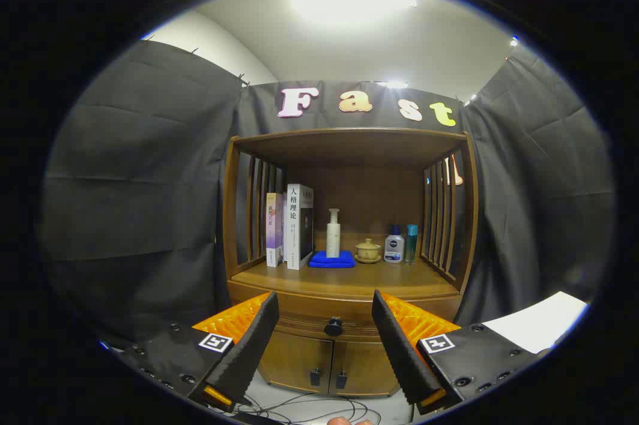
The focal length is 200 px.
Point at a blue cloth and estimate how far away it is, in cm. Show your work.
Location: (319, 262)
Edges: (311, 259), (353, 259)
Size in the image = 353 - 311 = 42 px
Actual size: about 10.0 cm
Distance from the camera = focal length * actual size / size in the image = 200 * 10.0 / 42 = 47.6 cm
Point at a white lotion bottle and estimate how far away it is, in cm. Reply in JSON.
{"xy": [333, 228], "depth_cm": 50.2}
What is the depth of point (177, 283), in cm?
61.6
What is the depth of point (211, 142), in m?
0.83
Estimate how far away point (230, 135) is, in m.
0.92
